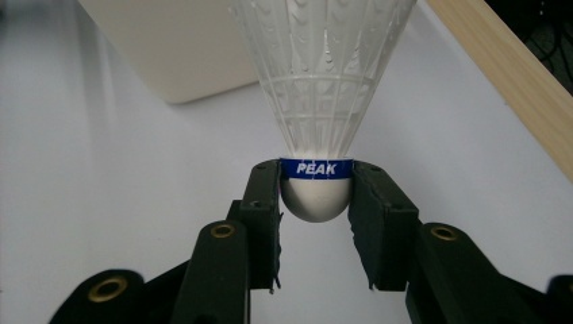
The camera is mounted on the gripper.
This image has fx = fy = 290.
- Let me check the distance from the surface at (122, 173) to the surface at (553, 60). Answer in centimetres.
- A straight line from the surface at (122, 173) to the surface at (553, 60) would be 152.9 cm long.
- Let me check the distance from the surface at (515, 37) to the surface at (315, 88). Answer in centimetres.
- A straight line from the surface at (515, 37) to the surface at (315, 88) would be 43.7 cm long.
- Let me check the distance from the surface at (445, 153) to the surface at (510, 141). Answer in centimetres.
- A straight line from the surface at (445, 153) to the surface at (510, 141) would be 7.0 cm long.
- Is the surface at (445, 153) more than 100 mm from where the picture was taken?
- Yes.
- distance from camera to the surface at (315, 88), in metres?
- Seen from the camera, the surface at (315, 88) lies at a depth of 0.085 m.
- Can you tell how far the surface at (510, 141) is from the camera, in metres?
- In camera coordinates, the surface at (510, 141) has a depth of 0.293 m.
